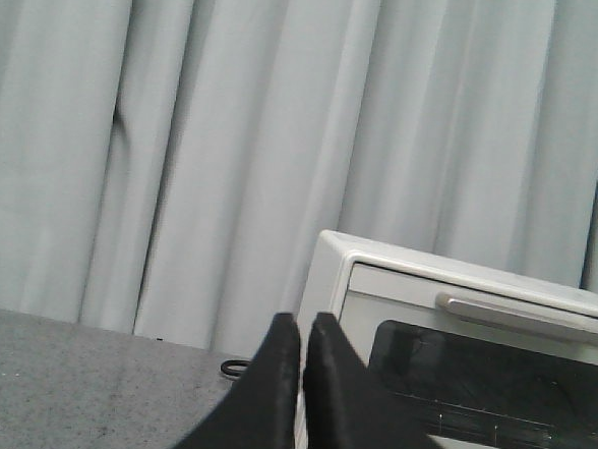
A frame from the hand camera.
The straight-line distance between the surface at column 555, row 218 and the surface at column 361, row 109 is 33.7 centimeters.
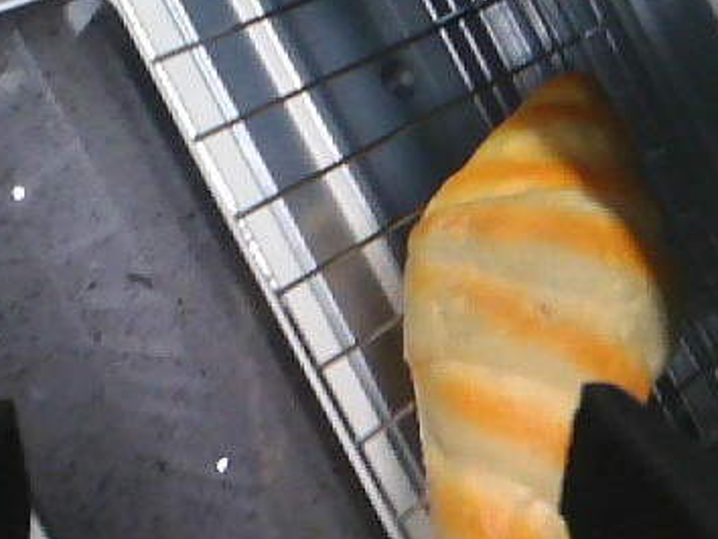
The straight-line distance between the surface at column 78, row 426 and the surface at column 39, row 142 is 8.8 centimeters.
